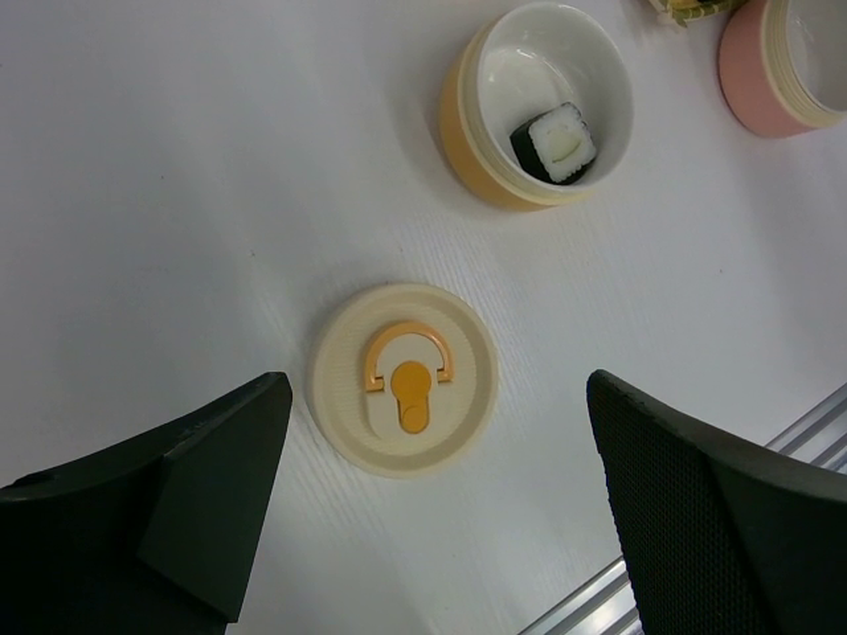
1. Should the end effector go left or right so it's aligned with the lid? Answer in a sentence.
From the hand's current position, the lid is to the left.
2. Depth estimate for the lid, please. I need it in millimeters. Answer in a sentence.
The camera is separated from the lid by 301 millimetres.
